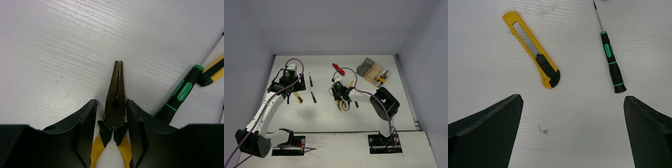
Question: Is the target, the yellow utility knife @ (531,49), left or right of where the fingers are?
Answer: left

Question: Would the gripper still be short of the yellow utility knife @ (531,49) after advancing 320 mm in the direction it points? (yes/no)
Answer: no

